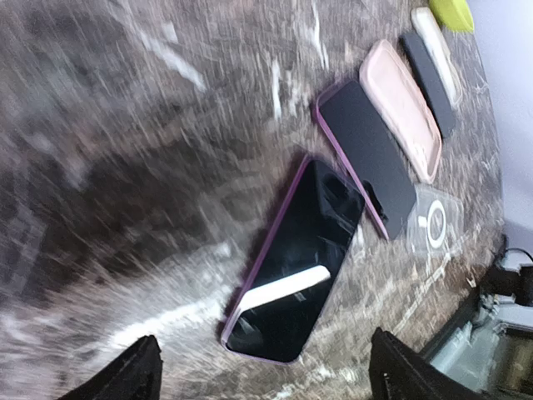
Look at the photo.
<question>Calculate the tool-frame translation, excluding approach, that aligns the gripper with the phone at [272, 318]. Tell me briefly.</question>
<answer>Shift 6 mm to the right and 58 mm down.</answer>
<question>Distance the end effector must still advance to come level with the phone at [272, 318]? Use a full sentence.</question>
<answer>The approach-axis offset between the TCP and the phone at [272, 318] is 70 mm.</answer>
